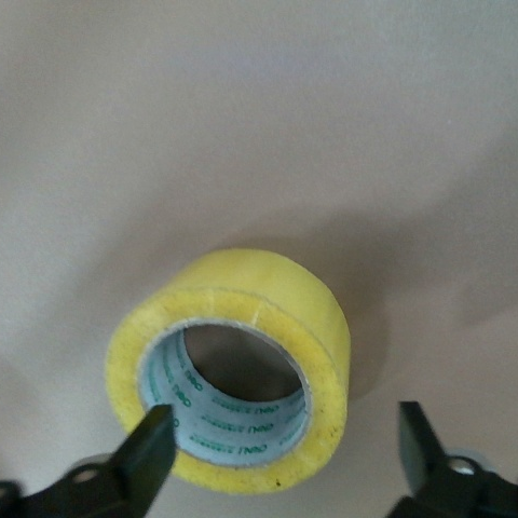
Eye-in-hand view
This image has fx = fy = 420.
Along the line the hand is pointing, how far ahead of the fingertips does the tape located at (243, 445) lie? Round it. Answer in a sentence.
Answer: The approach-axis offset between the TCP and the tape located at (243, 445) is 2 cm.
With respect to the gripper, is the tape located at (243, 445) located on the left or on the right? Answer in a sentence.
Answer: Relative to my fingers, the tape located at (243, 445) is on my left.
